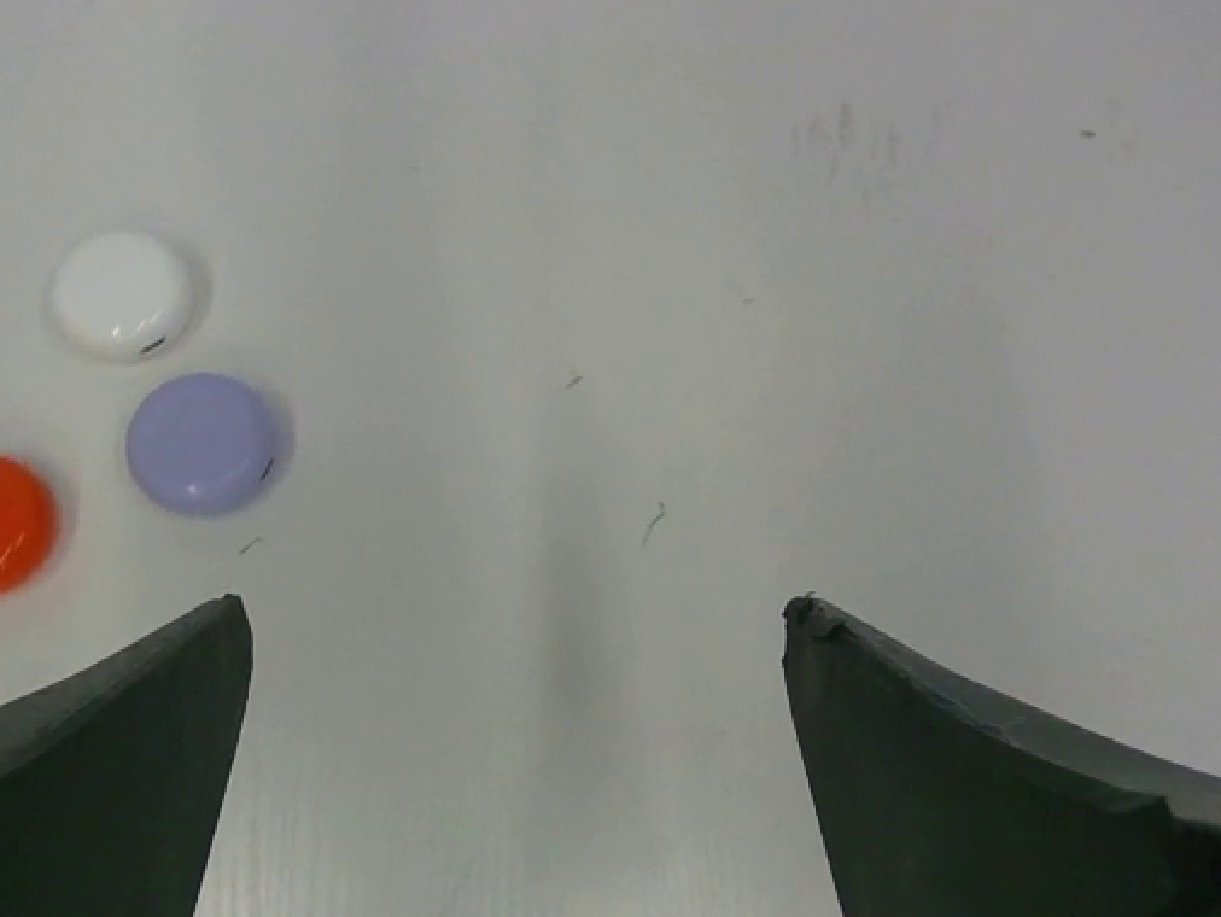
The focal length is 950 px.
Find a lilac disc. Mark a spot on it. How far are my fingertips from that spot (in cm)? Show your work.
Where the fingertips would meet: pixel (514, 616), depth ~ 14.9 cm
Lilac disc: pixel (201, 445), depth ~ 30.7 cm
Forward = object depth - fingertip depth = 30.7 - 14.9 = 15.8 cm
Right of the fingertips ~ -10.4 cm
Down from the fingertips ~ -3.8 cm
Total distance = sqrt(forward**2 + right**2 + down**2) = sqrt(15.8**2 + (-10.4)**2 + (-3.8)**2) = 19.3 cm
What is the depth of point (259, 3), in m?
0.384
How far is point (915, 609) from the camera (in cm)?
31.0
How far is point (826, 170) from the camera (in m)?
0.359
